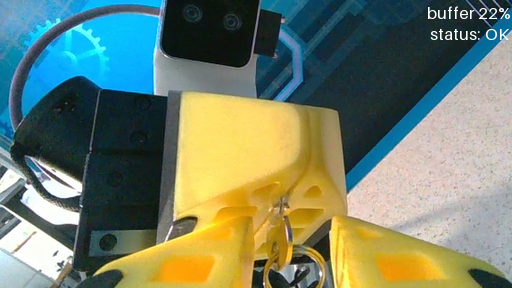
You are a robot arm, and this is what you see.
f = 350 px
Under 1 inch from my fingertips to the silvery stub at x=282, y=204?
Yes.
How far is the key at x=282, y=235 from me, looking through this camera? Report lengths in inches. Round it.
About 4 inches.
